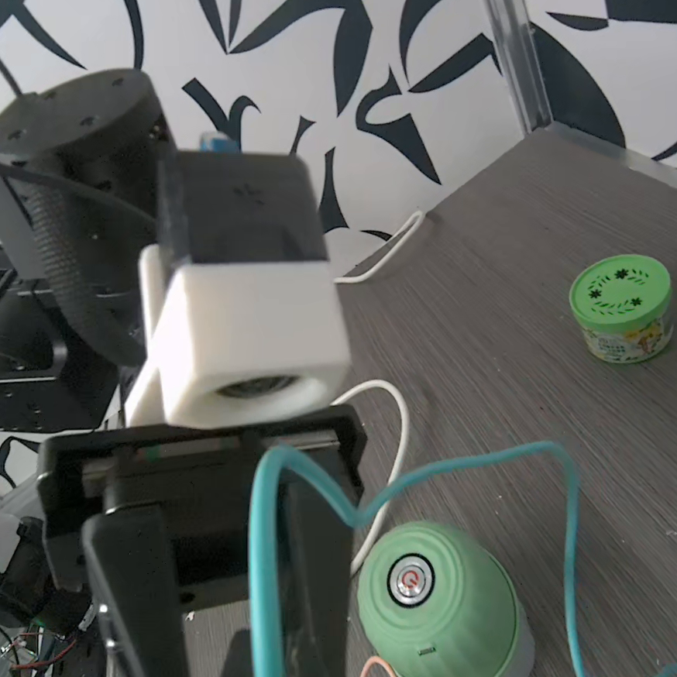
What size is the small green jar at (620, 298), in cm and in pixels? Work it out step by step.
Real span ~ 8.1 cm
Opposite edges: (619, 255), (622, 363)
Apparent span = sqrt((622 - 619)**2 + (363 - 255)**2) = 108 px
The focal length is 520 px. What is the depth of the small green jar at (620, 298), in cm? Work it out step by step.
Depth = focal length * real span / apparent span = 520 * 8.1 / 108 = 39.0 cm
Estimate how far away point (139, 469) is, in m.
0.16
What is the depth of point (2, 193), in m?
0.17
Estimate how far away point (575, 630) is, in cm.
33.5
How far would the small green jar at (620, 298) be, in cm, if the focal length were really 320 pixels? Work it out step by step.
Depth = focal length * real span / apparent span = 320 * 8.1 / 108 = 24.0 cm
